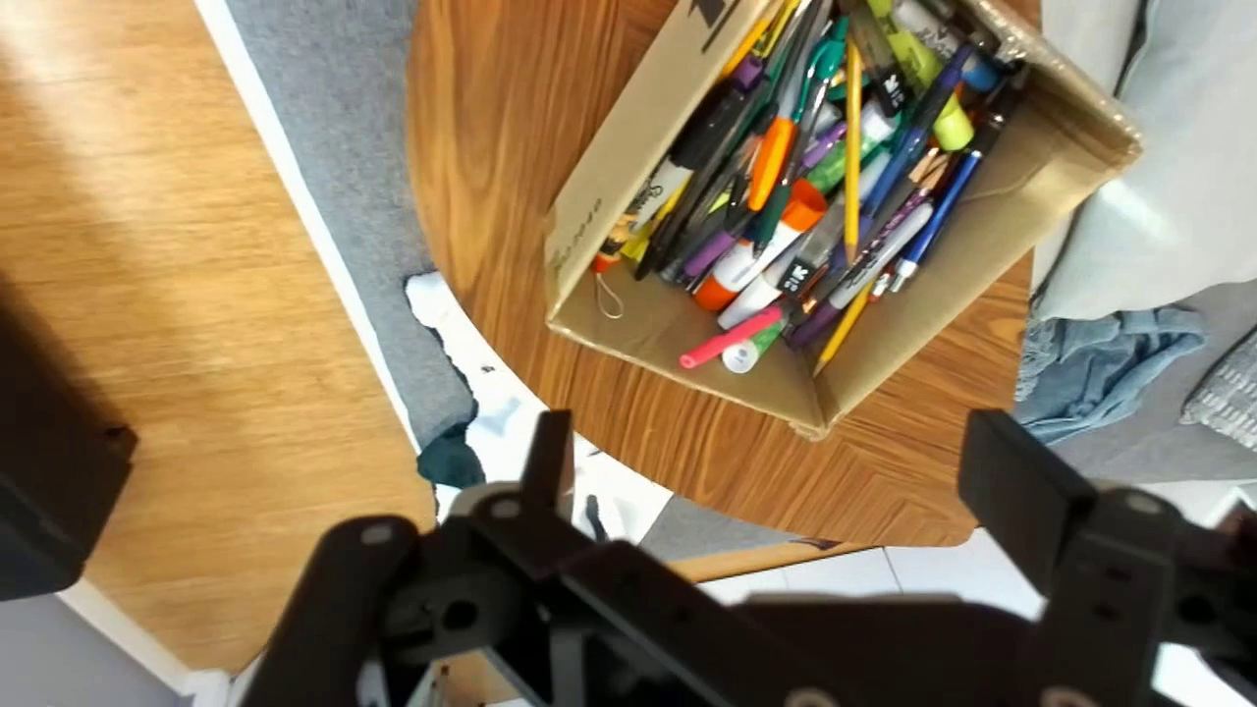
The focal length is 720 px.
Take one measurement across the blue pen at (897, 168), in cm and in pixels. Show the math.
Real size ≈ 12.2 cm
Edge pixels: (860, 237), (966, 44)
Size in pixels = √((966 - 860)² + (237 - 44)²) = 220 px
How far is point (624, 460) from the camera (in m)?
0.627
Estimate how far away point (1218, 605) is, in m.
0.111
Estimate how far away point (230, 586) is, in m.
2.291
